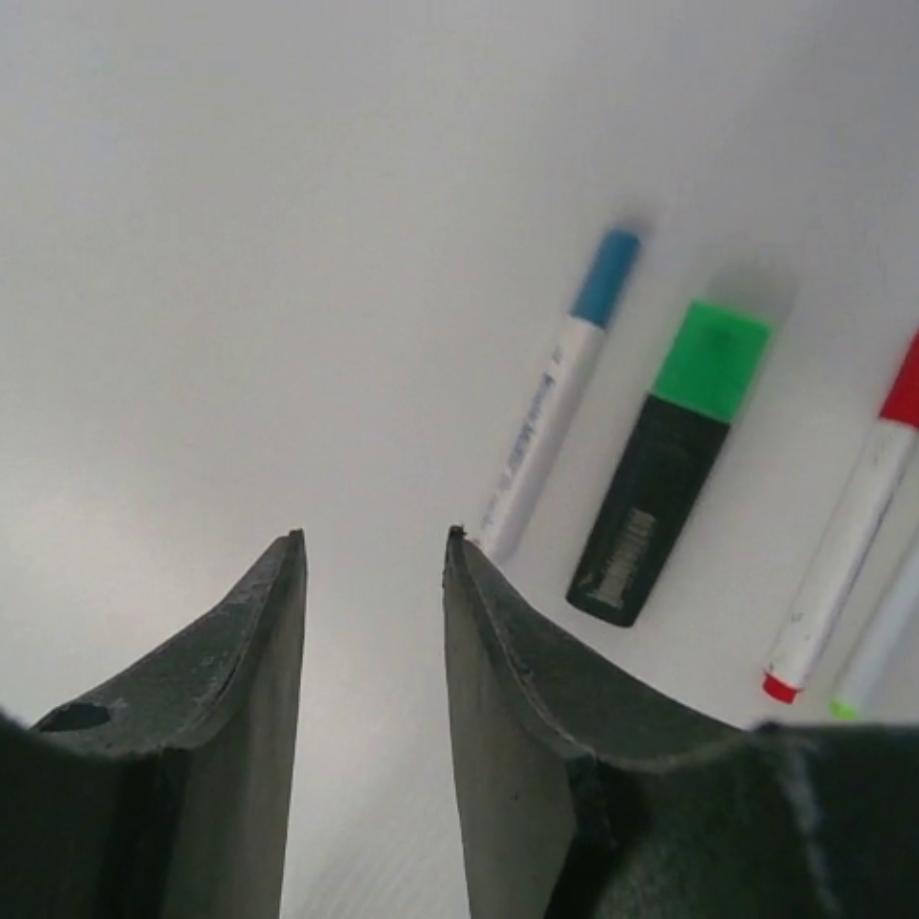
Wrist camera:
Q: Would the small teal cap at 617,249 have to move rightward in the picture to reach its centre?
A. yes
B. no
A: B. no
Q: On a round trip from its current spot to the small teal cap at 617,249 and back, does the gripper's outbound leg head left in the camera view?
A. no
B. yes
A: A. no
